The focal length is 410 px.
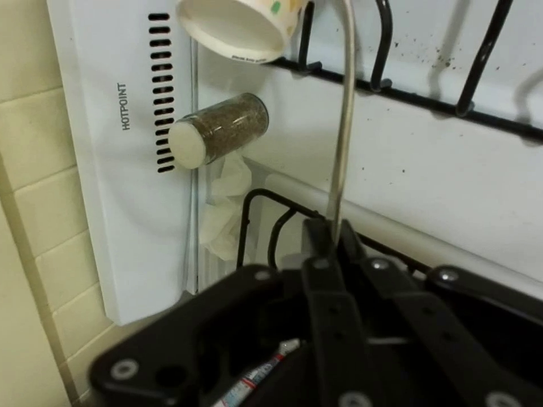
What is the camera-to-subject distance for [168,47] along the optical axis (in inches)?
14.21

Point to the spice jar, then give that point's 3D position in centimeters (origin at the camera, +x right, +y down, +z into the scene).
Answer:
(224, 127), at (-3.8, -6.1, 33.0)

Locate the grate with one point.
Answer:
(421, 101)

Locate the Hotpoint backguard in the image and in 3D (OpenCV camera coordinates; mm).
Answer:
(128,180), at (-144, -23, 408)

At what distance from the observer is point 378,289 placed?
0.382 ft

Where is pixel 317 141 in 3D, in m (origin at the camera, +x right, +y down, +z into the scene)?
(0.038, -0.053, 0.356)

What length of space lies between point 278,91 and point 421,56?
0.115m

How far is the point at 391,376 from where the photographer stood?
0.087 meters

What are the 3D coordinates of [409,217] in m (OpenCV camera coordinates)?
(0.110, 0.011, 0.341)

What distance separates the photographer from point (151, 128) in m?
0.392

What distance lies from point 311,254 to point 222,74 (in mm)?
280

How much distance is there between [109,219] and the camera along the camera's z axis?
41.9 cm

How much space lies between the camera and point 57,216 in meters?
0.415

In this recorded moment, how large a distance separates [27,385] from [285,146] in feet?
1.262

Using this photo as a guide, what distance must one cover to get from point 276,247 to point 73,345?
0.294 metres

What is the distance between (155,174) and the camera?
423mm

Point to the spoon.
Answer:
[344, 121]

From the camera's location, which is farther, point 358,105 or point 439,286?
point 358,105

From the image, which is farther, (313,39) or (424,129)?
(313,39)

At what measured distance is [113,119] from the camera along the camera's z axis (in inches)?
14.46
